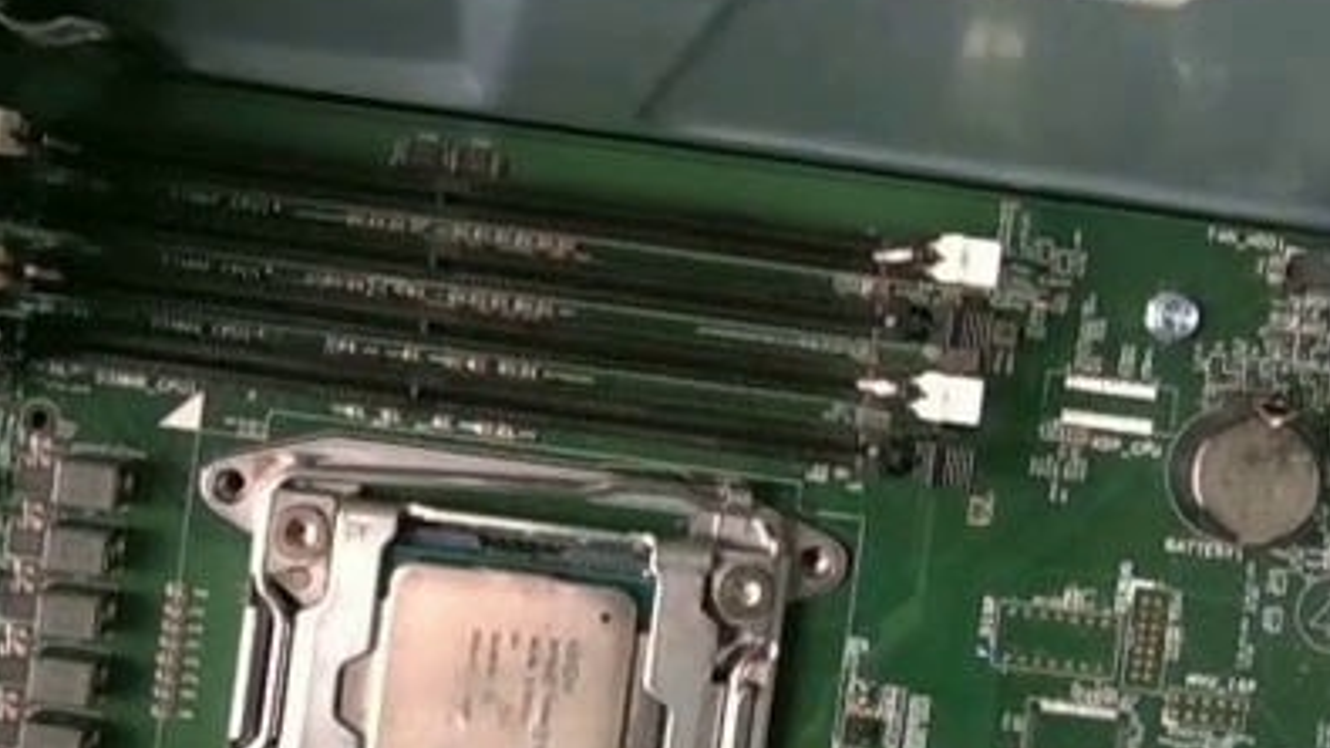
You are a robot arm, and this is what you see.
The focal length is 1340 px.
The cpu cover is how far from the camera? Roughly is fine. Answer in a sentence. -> The image puts the cpu cover at a depth of 8 inches.
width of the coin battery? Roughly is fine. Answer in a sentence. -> The true width of the coin battery is 1 inch.
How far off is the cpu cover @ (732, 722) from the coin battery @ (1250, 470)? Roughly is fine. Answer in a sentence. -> The distance from the coin battery to the cpu cover is 4 inches.
